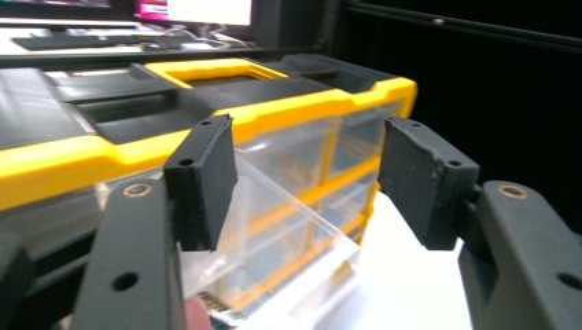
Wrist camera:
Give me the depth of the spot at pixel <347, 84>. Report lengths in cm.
Depth: 32 cm.
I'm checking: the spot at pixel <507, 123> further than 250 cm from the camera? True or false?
false
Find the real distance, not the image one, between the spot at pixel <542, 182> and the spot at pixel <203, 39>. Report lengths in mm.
Straight line: 1560 mm.
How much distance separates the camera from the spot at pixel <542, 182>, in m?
I'd say 1.01 m.
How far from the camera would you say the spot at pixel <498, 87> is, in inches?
41 in.
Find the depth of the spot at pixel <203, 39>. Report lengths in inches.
Looks like 59 in.
